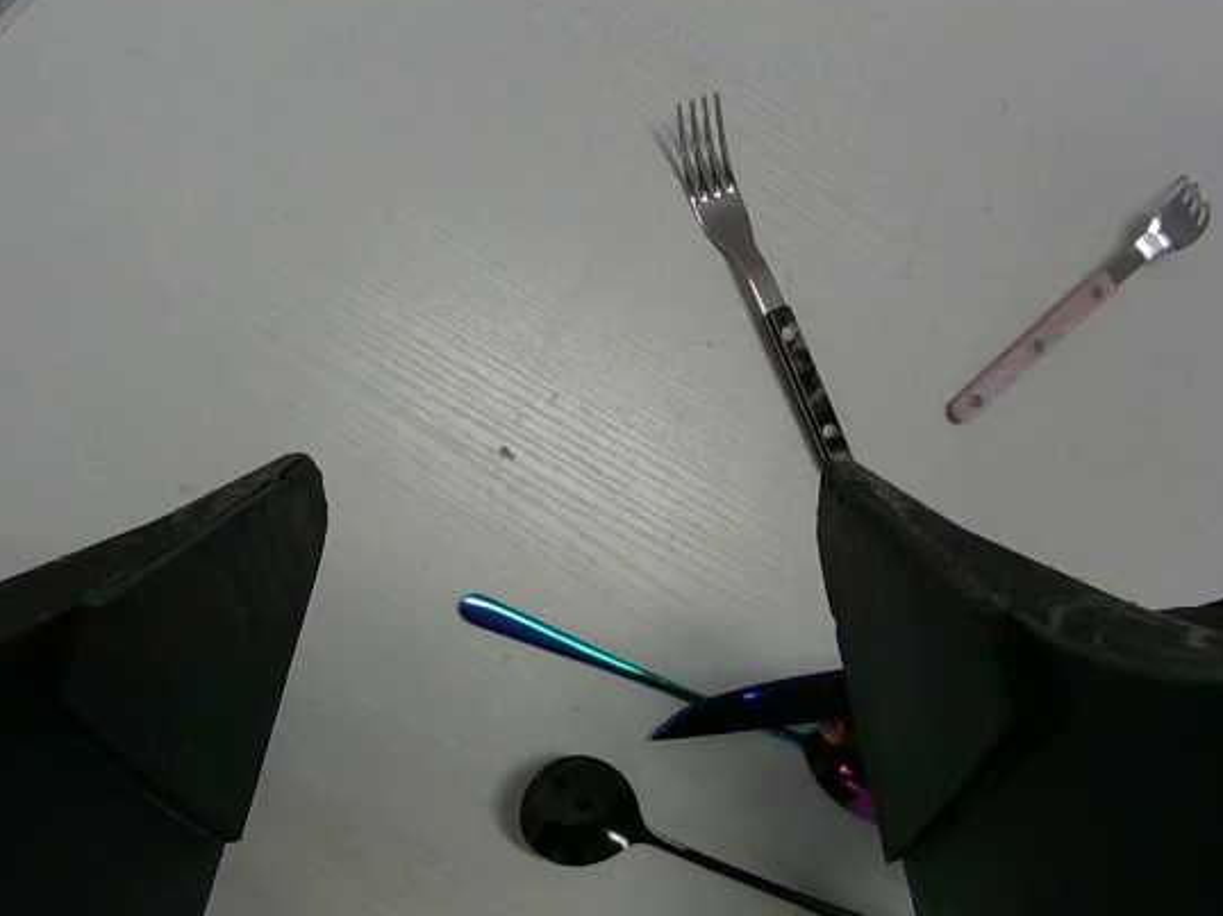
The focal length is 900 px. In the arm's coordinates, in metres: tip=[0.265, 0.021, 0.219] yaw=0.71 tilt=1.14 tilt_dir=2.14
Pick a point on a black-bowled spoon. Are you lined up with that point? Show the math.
Black-bowled spoon: at (578, 808)
Where the gripper would land if lowered straight down: (427, 541)
Offset right in the image ≈ 0.058 m
Offset up in the image ≈ -0.098 m
Image right, in the arm's axes = (cos(yaw), sin(yaw)) = (cos(0.71), sin(0.71)) = (0.758, 0.652)
Image up, in the arm's axes = (-sin(yaw), cos(yaw)) = (-0.652, 0.758)
Move = offset right * image right + offset up * image up = 0.058 * (0.758, 0.652) + (-0.098) * (-0.652, 0.758) = (0.108, -0.036) m
Goal = tip + move = (0.265, 0.021) + (0.108, -0.036) = (0.373, -0.015) m
Distance to move = sqrt(0.108^2 + (-0.036)^2) = 0.114 m
Lined up (within 0.02 m)? 0.114 >= 0.02, so no
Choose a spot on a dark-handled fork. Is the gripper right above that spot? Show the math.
Dark-handled fork: at (710, 182)
Where the gripper would land if lowered straight down: (427, 541)
Offset right in the image ≈ 0.118 m
Offset up in the image ≈ 0.161 m
Image right, in the arm's axes = (cos(yaw), sin(yaw)) = (cos(0.71), sin(0.71)) = (0.758, 0.652)
Image up, in the arm's axes = (-sin(yaw), cos(yaw)) = (-0.652, 0.758)
Move = offset right * image right + offset up * image up = 0.118 * (0.758, 0.652) + 0.161 * (-0.652, 0.758) = (-0.016, 0.199) m
Goal = tip + move = (0.265, 0.021) + (-0.016, 0.199) = (0.249, 0.220) m
Distance to move = sqrt((-0.016)^2 + 0.199^2) = 0.200 m
Lined up (within 0.02 m)? 0.200 >= 0.02, so no
